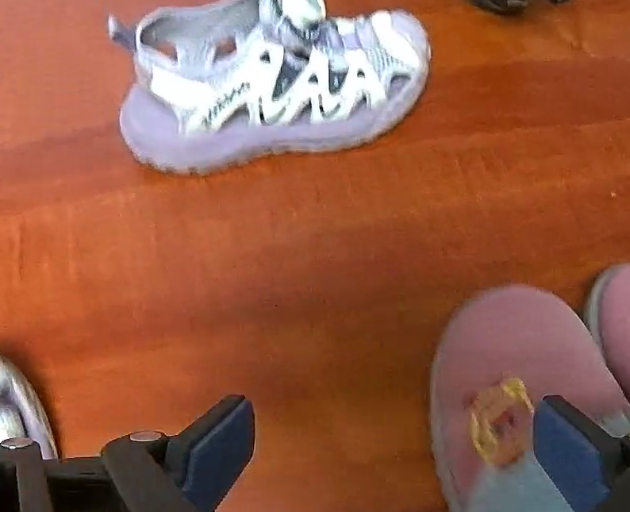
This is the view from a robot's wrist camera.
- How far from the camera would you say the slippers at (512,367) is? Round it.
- 25 centimeters
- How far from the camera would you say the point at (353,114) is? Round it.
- 35 centimeters
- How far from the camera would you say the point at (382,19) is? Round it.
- 36 centimeters
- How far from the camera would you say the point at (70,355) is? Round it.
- 31 centimeters
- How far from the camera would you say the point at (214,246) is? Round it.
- 34 centimeters
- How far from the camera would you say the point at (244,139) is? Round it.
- 34 centimeters
